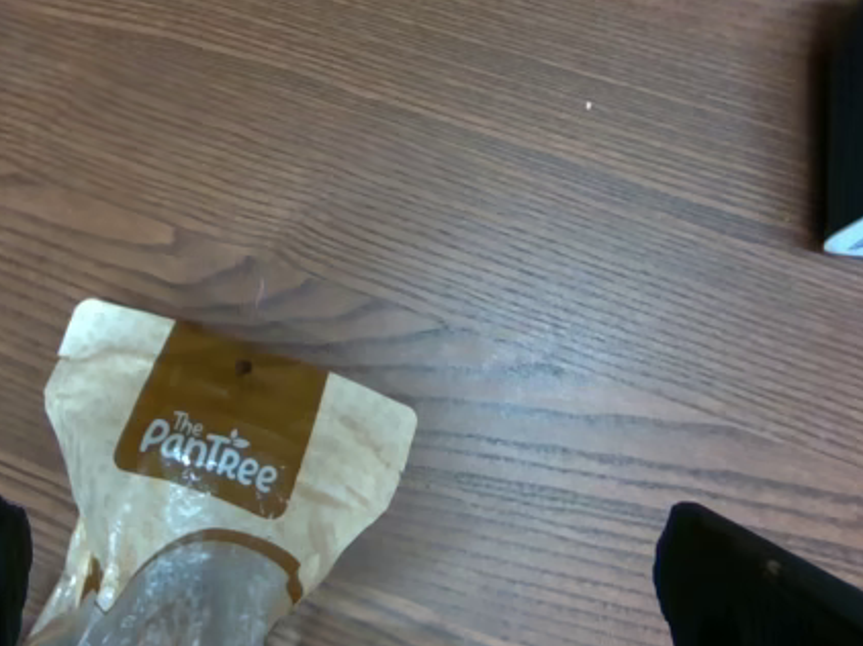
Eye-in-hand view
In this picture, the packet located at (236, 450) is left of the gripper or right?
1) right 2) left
2) left
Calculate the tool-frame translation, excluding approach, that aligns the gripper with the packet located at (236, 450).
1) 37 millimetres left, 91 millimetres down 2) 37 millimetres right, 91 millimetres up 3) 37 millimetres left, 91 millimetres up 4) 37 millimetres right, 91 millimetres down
1) 37 millimetres left, 91 millimetres down
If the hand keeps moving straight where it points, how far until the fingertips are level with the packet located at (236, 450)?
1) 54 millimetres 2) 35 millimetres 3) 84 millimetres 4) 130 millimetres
4) 130 millimetres
